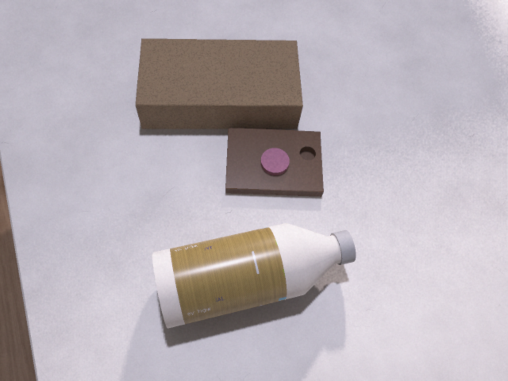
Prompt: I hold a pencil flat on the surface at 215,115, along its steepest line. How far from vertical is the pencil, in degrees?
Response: 0

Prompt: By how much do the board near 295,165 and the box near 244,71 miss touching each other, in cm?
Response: 0.5

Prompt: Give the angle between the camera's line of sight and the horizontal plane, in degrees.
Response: 64

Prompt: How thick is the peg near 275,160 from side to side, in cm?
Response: 2.9

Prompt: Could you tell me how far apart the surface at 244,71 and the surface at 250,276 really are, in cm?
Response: 22.9

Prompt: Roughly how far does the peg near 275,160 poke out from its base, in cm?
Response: 0.6

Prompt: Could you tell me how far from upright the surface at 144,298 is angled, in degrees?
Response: 90

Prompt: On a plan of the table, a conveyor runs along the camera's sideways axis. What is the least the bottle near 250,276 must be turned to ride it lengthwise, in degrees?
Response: 14

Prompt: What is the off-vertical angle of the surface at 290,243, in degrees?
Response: 82

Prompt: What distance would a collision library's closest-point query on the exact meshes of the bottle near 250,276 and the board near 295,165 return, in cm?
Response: 5.0

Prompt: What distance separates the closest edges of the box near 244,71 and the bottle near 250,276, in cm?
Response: 12.8

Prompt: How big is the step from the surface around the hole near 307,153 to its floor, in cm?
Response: 0.9

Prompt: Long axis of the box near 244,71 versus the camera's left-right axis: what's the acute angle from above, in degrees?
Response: 2

